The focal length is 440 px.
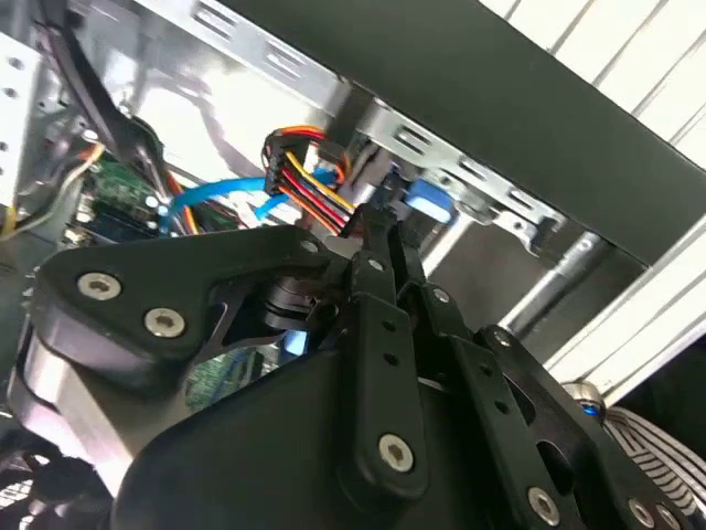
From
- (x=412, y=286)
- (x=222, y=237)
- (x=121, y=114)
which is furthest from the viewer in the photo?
(x=121, y=114)

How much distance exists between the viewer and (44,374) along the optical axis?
6.9 centimetres

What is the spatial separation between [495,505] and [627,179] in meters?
0.124

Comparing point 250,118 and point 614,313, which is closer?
point 250,118

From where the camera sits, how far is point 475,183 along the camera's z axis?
5.98 inches

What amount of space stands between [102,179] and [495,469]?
0.325 metres

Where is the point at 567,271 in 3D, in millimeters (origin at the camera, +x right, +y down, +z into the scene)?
(85, 3, 171)

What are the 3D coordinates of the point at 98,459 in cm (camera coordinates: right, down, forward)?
(-3.8, 3.0, 6.6)

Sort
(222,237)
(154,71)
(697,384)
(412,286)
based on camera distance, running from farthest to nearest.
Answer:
(697,384), (154,71), (412,286), (222,237)

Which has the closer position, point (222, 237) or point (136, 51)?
point (222, 237)

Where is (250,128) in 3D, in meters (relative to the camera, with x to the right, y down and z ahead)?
(-0.070, -0.094, 0.308)

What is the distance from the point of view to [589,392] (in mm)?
435

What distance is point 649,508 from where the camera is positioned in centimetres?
8.0

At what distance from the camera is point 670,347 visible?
1.367 ft

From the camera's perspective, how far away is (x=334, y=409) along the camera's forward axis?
0.244 feet

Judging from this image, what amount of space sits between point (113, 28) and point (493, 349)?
0.239 meters

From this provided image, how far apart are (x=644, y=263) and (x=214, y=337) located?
0.155 meters

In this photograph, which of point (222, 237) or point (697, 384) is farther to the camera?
point (697, 384)

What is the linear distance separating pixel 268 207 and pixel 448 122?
0.147m

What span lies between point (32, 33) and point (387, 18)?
0.133 m

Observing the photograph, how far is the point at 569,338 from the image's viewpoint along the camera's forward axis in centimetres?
18.1

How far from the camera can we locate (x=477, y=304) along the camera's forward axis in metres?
0.224

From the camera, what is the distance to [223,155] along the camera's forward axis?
1.041 ft
